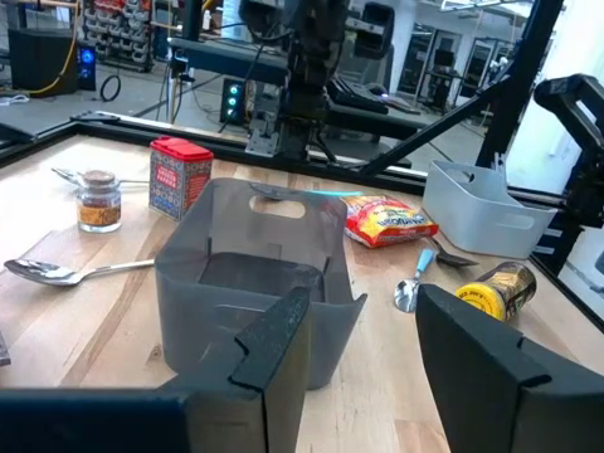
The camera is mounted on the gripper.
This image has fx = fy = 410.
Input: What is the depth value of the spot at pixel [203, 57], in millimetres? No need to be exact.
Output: Roughly 1163 millimetres
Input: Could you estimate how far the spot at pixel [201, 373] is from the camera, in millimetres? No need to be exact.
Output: Roughly 63 millimetres
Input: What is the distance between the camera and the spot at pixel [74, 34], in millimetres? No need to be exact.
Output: Roughly 4076 millimetres
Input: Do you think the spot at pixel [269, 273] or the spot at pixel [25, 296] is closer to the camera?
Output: The spot at pixel [25, 296]
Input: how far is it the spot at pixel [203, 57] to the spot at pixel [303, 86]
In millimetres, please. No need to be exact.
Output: Roughly 614 millimetres
